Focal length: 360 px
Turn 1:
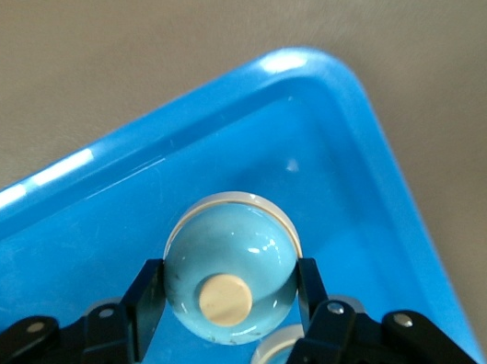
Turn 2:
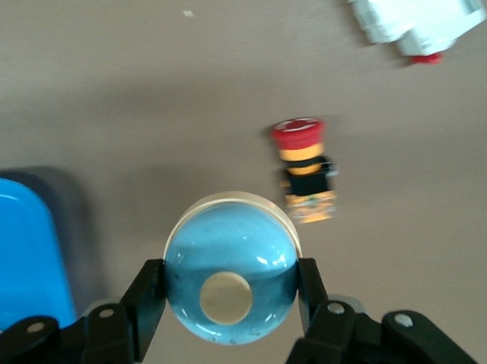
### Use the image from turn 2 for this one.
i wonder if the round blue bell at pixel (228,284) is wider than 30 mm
Yes.

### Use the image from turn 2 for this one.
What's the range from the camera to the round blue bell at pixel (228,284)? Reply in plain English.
Depth: 132 mm.

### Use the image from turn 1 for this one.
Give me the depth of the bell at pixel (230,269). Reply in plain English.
Close to 133 mm.

